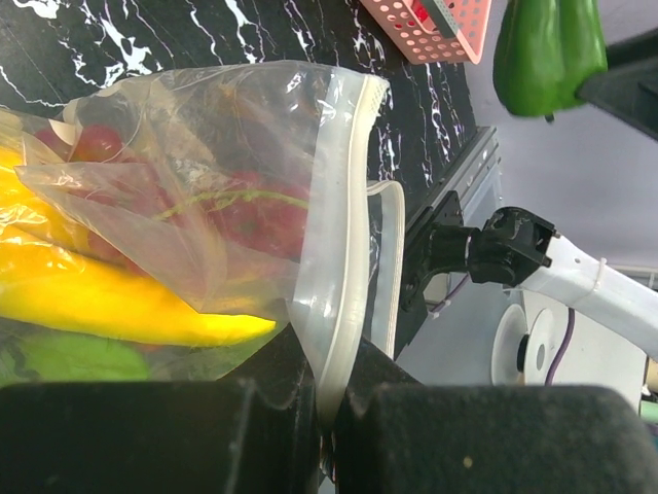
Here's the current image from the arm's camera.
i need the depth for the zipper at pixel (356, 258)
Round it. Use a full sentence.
In this image, the depth of the zipper at pixel (356, 258) is roughly 9 centimetres.
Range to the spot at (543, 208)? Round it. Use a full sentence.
Measured from the camera, the spot at (543, 208) is 81 centimetres away.
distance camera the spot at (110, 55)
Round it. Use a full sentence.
From where the picture was taken, the spot at (110, 55) is about 27 centimetres away.
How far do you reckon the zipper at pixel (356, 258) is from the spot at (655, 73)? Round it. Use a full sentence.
As the crow flies, the zipper at pixel (356, 258) to the spot at (655, 73) is 29 centimetres.
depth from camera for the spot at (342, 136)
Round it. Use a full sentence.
Along the camera's viewing axis, the spot at (342, 136) is 11 centimetres out.
